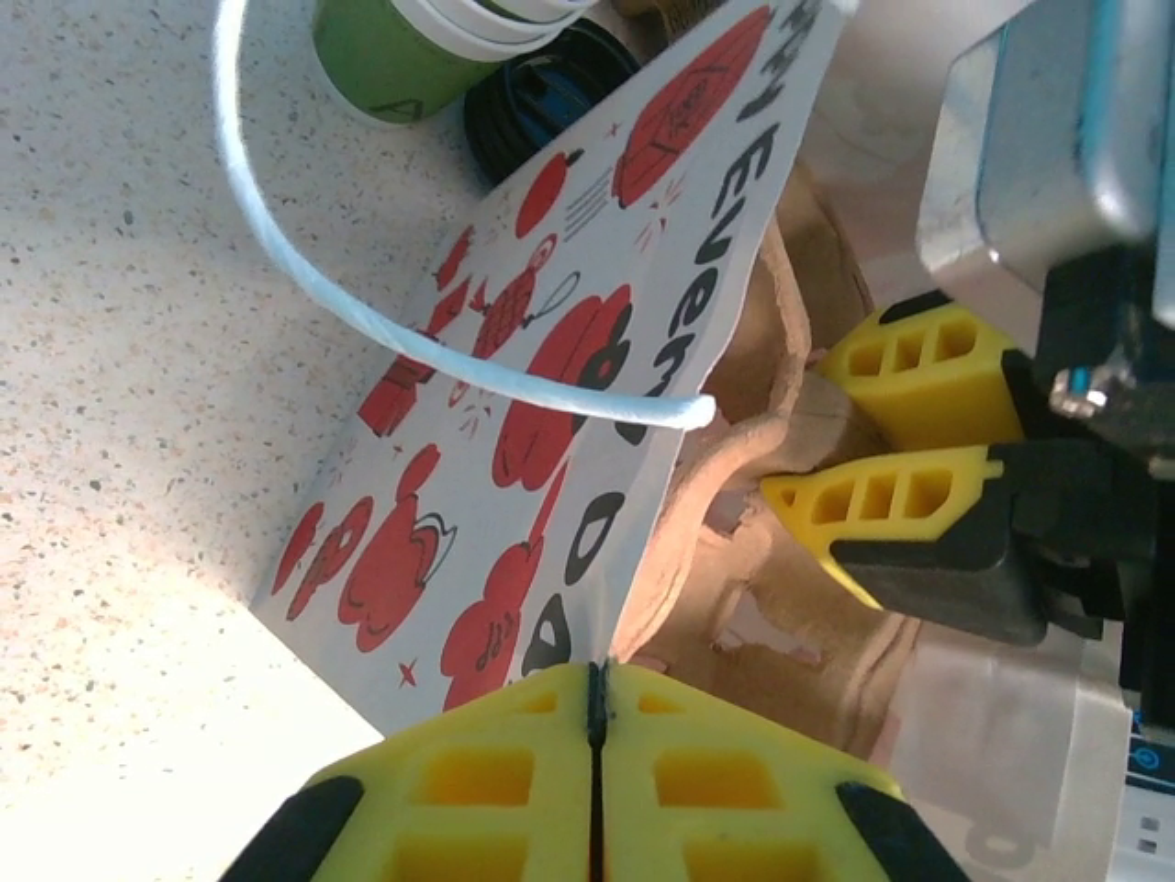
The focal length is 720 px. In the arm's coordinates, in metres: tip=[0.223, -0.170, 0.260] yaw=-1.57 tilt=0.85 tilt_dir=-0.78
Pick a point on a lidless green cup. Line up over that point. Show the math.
Lidless green cup: at (393, 56)
Spot straight below the gripper: (462, 654)
Gap right in the picture ≈ 0.038 m (measured in the arm's xy plane; from this camera angle, the point appears left of the landing spot)
Gap up in the picture ≈ 0.198 m
Picture right, in the arm's axes = (cos(yaw), sin(yaw)) = (cos(-1.57), sin(-1.57)) = (0.001, -1.000)
Picture up, in the arm's axes = (-sin(yaw), cos(yaw)) = (1.000, 0.001)
Move = gap right × picture right + gap up × picture up = 0.038 × (0.001, -1.000) + 0.198 × (1.000, 0.001) = (0.198, -0.038) m
New position = tip + move = (0.223, -0.170) + (0.198, -0.038) = (0.421, -0.208) m
Distance to move = √(0.198² + (-0.038)²) = 0.202 m
Already lined up (within 0.02 m)? 0.202 ≥ 0.02, so no
